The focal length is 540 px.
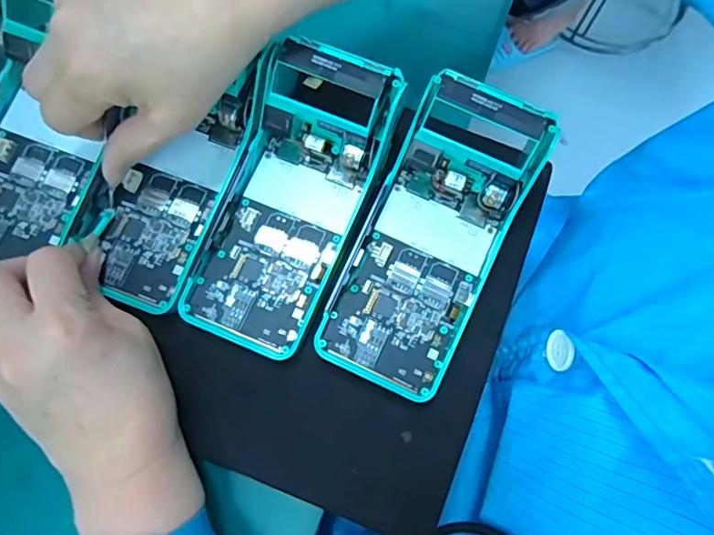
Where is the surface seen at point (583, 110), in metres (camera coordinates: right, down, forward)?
(0.500, -0.347, 1.200)

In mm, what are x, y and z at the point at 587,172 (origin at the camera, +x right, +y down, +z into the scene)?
(509, -210, 1197)

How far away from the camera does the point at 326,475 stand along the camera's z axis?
29.7 centimetres

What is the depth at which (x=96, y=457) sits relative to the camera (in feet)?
0.827

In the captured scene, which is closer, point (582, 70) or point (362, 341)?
point (362, 341)

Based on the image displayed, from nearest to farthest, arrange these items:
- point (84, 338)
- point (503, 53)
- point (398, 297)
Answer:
point (84, 338)
point (398, 297)
point (503, 53)

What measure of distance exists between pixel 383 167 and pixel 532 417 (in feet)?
0.513

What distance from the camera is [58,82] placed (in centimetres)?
24.8

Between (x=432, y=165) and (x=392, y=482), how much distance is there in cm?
18.2

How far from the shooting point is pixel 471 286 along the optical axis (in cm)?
31.6

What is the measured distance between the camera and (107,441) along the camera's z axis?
0.250 m

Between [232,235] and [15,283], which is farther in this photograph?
[232,235]

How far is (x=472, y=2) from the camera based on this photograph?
1.259ft

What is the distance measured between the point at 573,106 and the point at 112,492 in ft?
3.984

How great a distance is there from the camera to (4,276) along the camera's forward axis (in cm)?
25.7

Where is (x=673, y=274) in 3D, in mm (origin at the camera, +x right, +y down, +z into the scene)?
(133, 3, 230)

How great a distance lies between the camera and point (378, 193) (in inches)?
12.46

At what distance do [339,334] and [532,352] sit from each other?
0.107m

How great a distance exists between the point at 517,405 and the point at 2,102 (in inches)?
13.67

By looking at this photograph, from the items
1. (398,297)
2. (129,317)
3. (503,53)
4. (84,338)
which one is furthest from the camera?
(503,53)

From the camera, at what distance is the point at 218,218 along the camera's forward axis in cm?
32.2

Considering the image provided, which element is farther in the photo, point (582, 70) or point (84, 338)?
point (582, 70)

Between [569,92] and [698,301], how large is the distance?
43.85 inches
